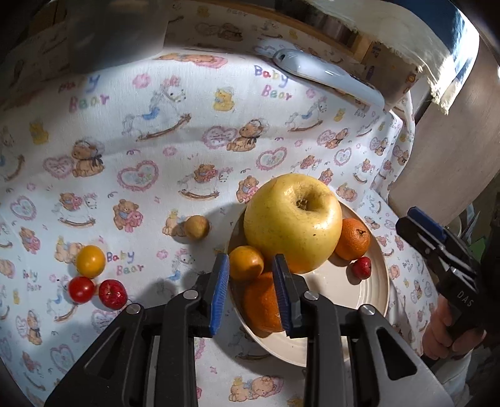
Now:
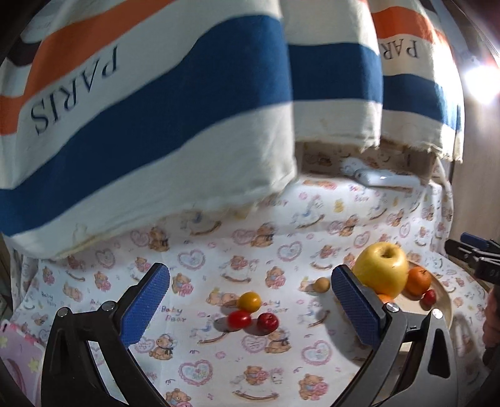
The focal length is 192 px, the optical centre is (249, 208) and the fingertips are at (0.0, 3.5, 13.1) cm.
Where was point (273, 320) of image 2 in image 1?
[116, 293]
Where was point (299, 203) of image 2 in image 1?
[134, 94]
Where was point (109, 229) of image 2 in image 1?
out of view
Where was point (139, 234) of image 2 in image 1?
out of view
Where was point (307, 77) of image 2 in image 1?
out of view
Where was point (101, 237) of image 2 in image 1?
out of view
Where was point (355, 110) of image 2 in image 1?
out of view
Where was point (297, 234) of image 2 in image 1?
[142, 150]
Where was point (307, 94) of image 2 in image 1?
out of view
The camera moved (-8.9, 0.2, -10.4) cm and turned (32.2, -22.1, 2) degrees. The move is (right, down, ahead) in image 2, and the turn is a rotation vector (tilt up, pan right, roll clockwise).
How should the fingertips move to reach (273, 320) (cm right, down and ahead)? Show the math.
Match in image 1: (116, 293)
Lens distortion: noticeable, but triangulation still works here
Corrected for the turn = (116, 293) rotated by (-32.2, 22.1, -2) degrees = (173, 449)
Shift in y = 449 − 320 = 129 px
Pixels from centre = 449 − 208 = 241 px
Depth = (focal length × move down − pixels from centre × move ahead) / shift = (192 × 0.2 − 241 × (-10.4)) / 129 = (38.4 − (-2506.4)) / 129 = 2544.8 / 129 = 19.7 cm
Right of the camera ≈ 2.9 cm
Down from the camera ≈ 13.0 cm
Offset = (right, down, depth) − fingertips = (2.9, 13.0, 19.7) − (0.0, 3.5, 13.1) = (2.9, 9.5, 6.6) cm
Between the fingers? no
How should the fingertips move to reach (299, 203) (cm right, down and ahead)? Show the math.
Match in image 1: (134, 94)
Lens distortion: too large to triangulate
Depth ≈ 22.7 cm
Right of the camera ≈ 6.1 cm
Down from the camera ≈ -0.7 cm
Offset = (right, down, depth) − fingertips = (6.1, -0.7, 22.7) − (0.0, 3.5, 13.1) = (6.1, -4.2, 9.6) cm
Between the fingers? no
